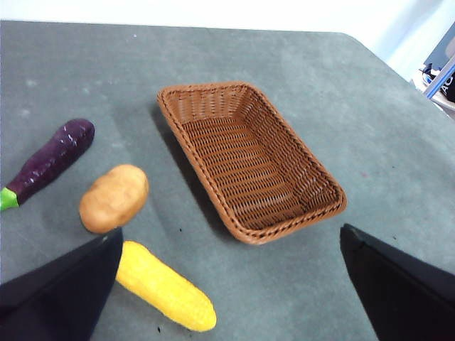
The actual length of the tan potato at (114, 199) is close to 9 cm.
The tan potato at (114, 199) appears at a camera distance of 36 cm.
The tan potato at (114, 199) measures 6 cm across.
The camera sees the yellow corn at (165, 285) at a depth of 33 cm.
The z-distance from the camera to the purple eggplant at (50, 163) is 40 cm.
